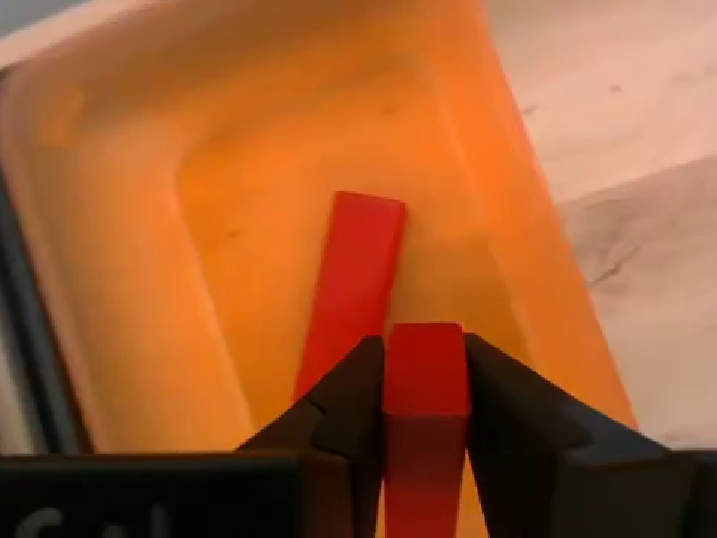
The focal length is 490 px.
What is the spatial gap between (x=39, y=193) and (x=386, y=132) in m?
0.124

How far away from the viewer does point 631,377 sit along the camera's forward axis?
0.544 feet

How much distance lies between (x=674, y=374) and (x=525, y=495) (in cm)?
12.8

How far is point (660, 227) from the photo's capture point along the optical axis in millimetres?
165

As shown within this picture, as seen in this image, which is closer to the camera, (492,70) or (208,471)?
(208,471)

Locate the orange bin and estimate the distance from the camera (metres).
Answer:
(115, 224), 0.186 metres

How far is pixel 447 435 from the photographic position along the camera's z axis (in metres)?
0.082

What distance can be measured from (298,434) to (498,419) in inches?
1.34

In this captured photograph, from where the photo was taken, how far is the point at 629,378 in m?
0.166

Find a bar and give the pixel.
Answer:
[353, 284]

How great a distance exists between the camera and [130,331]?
18.5 centimetres

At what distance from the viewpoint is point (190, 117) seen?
0.633ft

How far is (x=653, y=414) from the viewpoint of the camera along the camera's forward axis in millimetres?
164

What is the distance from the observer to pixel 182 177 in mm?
196

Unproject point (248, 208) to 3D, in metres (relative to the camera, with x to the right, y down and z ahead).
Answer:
(-0.043, -0.024, 0.191)

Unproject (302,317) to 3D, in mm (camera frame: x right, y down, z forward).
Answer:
(-21, 19, 186)

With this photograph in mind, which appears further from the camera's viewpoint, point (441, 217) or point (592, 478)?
point (441, 217)

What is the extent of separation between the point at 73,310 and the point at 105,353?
0.75 inches

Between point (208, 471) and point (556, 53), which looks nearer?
point (208, 471)

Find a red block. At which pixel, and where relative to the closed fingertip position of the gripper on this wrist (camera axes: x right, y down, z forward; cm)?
(424, 372), offset (-0.2, -0.2, -2.3)
